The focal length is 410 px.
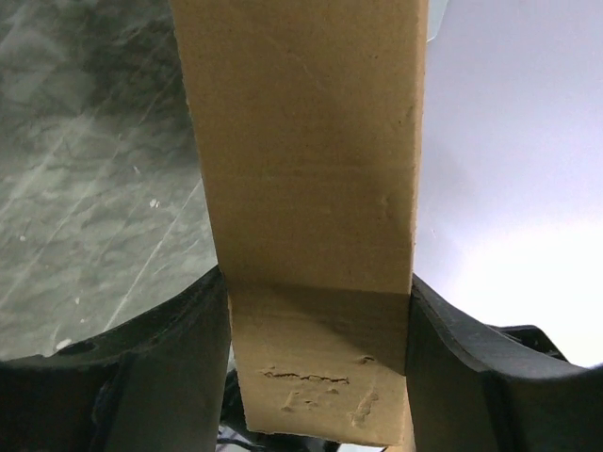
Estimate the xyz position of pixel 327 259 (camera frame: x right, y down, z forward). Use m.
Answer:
(0.008, 0.010, 0.115)

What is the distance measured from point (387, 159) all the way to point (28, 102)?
15.0 centimetres

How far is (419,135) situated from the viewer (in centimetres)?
9.7

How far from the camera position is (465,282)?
686 mm

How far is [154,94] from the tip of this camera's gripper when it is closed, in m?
0.140

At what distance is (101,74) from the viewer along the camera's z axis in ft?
0.623

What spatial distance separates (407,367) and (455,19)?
28.60 inches

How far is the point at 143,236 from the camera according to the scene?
10.35 inches

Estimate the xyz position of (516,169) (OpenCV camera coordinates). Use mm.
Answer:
(360, -95, 648)

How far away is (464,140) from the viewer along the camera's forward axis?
67.9 cm

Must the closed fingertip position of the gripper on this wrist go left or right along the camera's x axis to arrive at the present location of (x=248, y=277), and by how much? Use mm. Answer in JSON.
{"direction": "left", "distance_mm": 23}

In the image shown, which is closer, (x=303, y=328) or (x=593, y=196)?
(x=303, y=328)

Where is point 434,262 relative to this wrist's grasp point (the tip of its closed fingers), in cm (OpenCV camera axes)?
(23.0, 4.6, 55.7)

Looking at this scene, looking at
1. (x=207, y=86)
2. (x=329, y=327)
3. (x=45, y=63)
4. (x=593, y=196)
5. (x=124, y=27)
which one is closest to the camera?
(x=207, y=86)

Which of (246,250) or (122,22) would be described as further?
(122,22)

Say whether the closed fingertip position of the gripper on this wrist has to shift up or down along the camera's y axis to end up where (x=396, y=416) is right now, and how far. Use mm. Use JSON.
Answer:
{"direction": "down", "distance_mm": 48}

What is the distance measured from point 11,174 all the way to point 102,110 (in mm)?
47

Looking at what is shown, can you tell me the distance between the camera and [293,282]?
12.1 cm

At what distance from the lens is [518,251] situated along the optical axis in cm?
65.1

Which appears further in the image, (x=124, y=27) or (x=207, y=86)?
(x=124, y=27)

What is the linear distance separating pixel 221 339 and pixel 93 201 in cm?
13.9

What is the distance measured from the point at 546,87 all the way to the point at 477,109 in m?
0.112

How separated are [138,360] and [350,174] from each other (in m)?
0.063

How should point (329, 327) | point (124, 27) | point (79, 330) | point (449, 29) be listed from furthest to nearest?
1. point (449, 29)
2. point (79, 330)
3. point (124, 27)
4. point (329, 327)

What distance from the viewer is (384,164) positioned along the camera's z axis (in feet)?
0.329

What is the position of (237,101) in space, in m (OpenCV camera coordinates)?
(-0.015, -0.031, 0.102)

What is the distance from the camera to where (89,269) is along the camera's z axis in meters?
0.237
